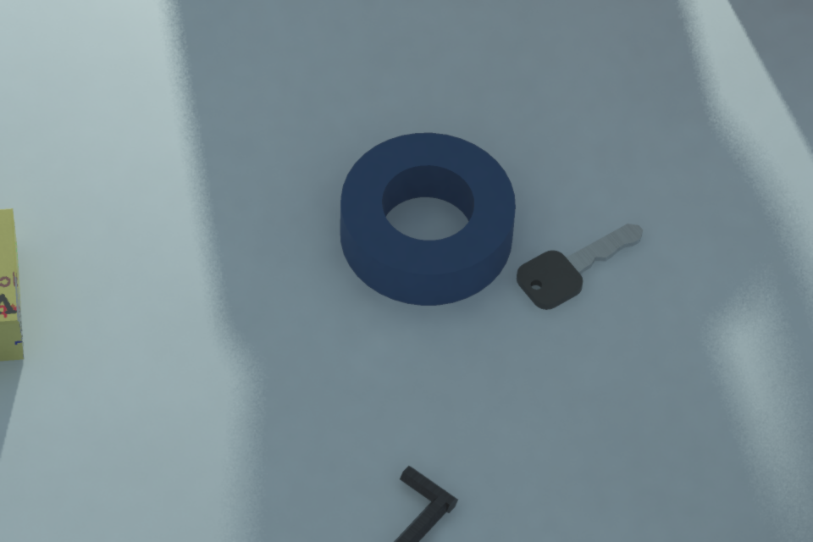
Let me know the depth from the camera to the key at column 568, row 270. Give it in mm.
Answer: 1193 millimetres
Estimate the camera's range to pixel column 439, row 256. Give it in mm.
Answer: 1176 millimetres
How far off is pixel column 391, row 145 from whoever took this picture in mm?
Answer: 1202 millimetres
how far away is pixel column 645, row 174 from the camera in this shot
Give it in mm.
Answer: 1222 millimetres
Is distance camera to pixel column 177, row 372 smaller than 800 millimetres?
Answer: nope
